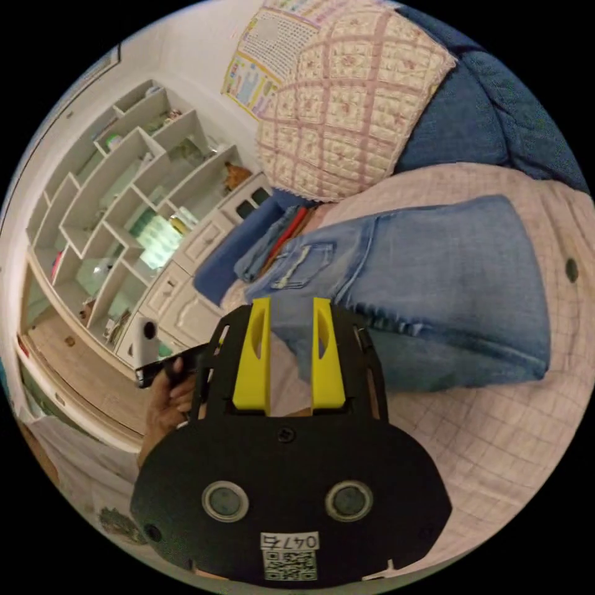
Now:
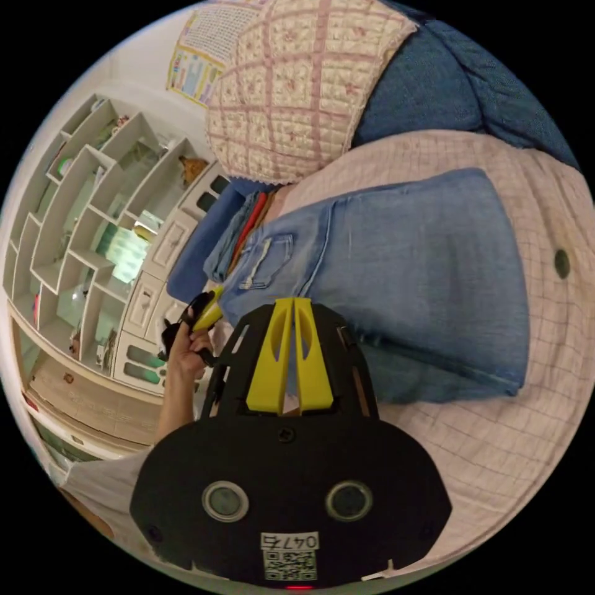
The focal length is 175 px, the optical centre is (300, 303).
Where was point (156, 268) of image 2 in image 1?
[186, 260]
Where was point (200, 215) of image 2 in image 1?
[237, 221]
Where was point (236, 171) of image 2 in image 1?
[281, 183]
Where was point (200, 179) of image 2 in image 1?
[242, 187]
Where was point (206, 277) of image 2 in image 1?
[236, 277]
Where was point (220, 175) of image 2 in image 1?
[262, 187]
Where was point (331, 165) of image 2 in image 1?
[373, 188]
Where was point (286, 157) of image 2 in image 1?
[331, 175]
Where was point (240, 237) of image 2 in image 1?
[276, 245]
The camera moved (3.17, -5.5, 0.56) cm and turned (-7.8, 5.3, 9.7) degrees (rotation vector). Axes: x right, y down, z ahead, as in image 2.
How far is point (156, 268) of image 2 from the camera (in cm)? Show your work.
In image 1: (186, 260)
Lens distortion: too large to triangulate
Depth by eye: about 111.3 cm
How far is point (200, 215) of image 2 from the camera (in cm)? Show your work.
In image 1: (237, 221)
Lens distortion: too large to triangulate
Depth by eye: about 122.0 cm
